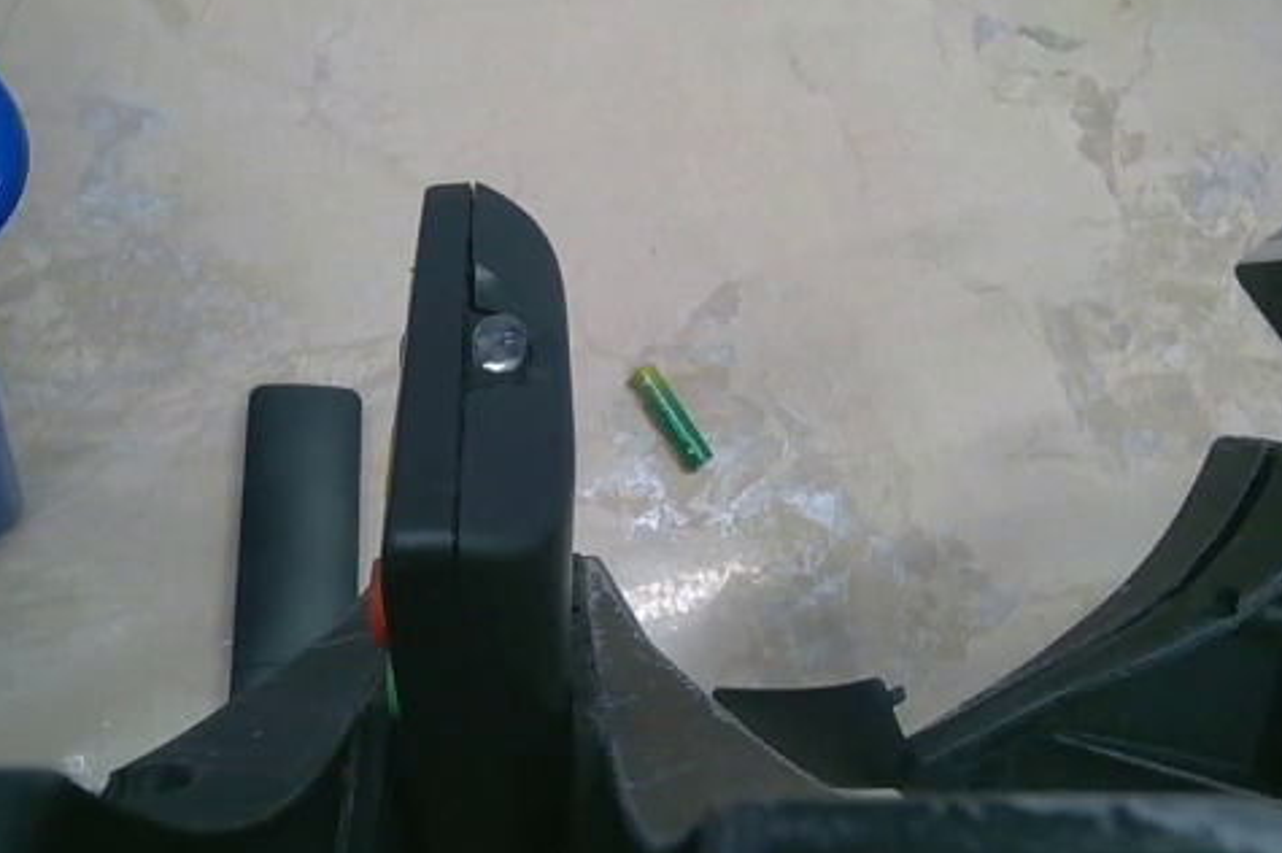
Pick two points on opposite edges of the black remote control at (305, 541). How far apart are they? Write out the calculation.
Actual size ≈ 3.7 cm
Endpoints: (239, 538), (358, 544)
Size in pixels = √((358 - 239)² + (544 - 538)²) = 119 px
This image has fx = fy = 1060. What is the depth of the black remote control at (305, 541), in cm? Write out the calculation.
Distance from the camera = focal length · actual size / size in pixels = 1060 · 3.7 / 119 = 33.0 cm
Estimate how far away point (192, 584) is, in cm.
33.4
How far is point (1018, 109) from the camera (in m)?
0.524
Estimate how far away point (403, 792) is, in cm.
8.4
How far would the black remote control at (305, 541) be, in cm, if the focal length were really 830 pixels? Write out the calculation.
Distance from the camera = focal length · actual size / size in pixels = 830 · 3.7 / 119 = 25.8 cm
